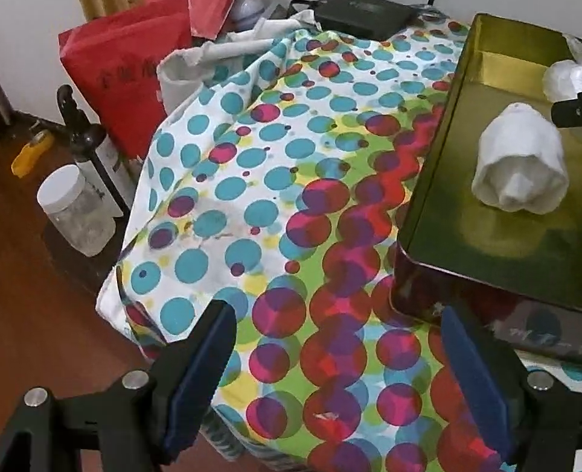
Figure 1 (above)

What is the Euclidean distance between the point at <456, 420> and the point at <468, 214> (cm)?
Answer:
12.9
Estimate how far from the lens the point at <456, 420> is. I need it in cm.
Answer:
15.2
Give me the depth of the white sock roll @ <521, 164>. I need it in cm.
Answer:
17.9
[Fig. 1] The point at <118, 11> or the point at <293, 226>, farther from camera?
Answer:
point at <118, 11>
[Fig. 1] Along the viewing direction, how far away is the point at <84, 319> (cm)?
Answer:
97.2
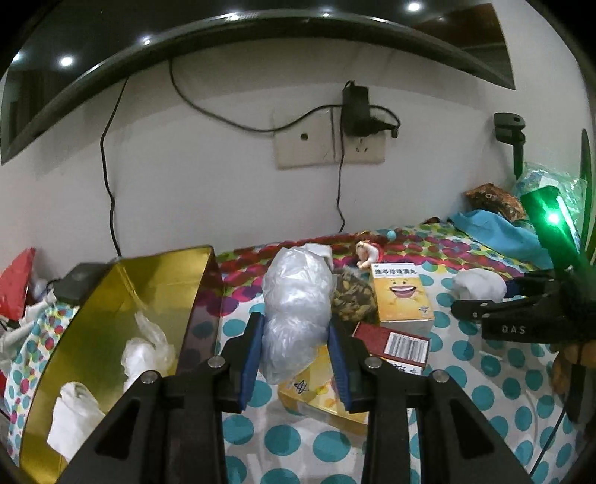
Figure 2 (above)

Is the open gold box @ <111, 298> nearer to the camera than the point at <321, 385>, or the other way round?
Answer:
point at <321, 385>
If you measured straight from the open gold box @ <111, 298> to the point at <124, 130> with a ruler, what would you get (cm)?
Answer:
24.5
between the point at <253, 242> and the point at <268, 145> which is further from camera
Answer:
point at <253, 242>
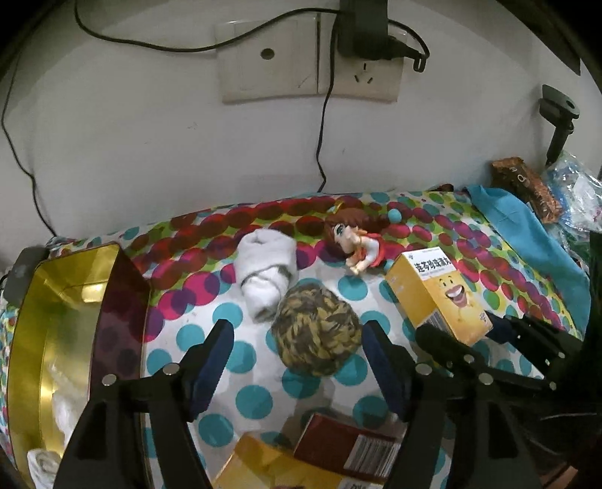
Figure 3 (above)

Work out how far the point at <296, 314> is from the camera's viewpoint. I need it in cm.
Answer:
11.7
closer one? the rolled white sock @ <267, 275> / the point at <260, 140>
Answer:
rolled white sock @ <267, 275>
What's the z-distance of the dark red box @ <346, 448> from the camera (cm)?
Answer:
8.7
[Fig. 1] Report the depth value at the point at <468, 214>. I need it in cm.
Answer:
21.9
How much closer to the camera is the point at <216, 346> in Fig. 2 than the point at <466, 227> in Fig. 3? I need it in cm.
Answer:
3.8
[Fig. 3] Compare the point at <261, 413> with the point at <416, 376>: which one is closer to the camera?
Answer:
point at <416, 376>
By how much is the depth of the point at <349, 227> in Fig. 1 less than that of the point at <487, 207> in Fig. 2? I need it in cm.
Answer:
8.9
